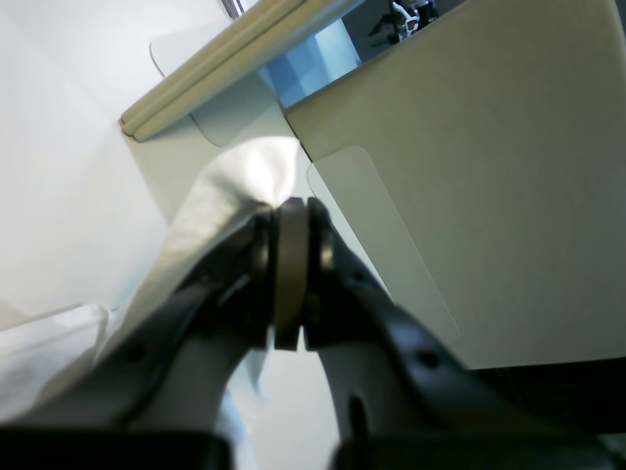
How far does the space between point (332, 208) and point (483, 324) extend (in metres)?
0.43

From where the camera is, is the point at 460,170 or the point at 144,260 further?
the point at 460,170

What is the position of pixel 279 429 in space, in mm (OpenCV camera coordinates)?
(-39, 221, 399)

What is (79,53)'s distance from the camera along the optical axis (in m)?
0.32

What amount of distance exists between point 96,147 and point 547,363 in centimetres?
94.2

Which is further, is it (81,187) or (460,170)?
(460,170)

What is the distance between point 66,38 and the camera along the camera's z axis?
31.7 cm

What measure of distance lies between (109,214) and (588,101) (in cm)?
62.6

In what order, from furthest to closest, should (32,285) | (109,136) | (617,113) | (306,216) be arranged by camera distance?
(617,113) → (109,136) → (32,285) → (306,216)

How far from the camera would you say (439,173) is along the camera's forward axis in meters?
0.64

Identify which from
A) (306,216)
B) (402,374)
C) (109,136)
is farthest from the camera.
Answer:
(109,136)

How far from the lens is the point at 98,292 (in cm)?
27.1

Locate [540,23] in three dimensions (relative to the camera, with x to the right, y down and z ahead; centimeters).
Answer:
(29.4, -27.4, 47.6)

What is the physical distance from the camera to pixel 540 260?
678 millimetres

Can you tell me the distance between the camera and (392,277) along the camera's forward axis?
2.633ft

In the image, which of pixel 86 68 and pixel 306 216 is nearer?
pixel 306 216

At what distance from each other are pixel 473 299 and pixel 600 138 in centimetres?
37.1

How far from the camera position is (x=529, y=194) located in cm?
61.5

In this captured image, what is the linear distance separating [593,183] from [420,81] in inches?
12.34

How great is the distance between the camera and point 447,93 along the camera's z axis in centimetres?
56.1

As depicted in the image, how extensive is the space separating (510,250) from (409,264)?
187mm

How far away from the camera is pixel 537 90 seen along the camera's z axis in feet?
1.72

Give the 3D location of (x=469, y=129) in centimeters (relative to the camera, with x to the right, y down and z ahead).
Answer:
(24.9, -16.8, 58.4)
